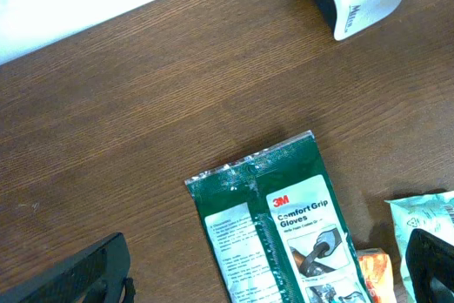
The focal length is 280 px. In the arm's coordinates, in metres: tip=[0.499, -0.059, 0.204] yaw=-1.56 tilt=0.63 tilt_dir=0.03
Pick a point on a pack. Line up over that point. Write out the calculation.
Pack: at (279, 239)
Where the gripper would land: (271, 213)
Offset right in the picture: about 0.008 m
Offset up in the picture: about -0.024 m
Picture right, in the arm's axes = (cos(yaw), sin(yaw)) = (cos(-1.56), sin(-1.56)) = (0.011, -1.000)
Picture up, in the arm's axes = (-sin(yaw), cos(yaw)) = (1.000, 0.011)
Move = offset right * picture right + offset up * picture up = 0.008 * (0.011, -1.000) + (-0.024) * (1.000, 0.011) = (-0.024, -0.008) m
New position = tip + move = (0.499, -0.059) + (-0.024, -0.008) = (0.475, -0.067) m
Length of the move = sqrt((-0.024)^2 + (-0.008)^2) = 0.025 m
Lined up to begin with (within 0.02 m)? 0.025 >= 0.02, so no
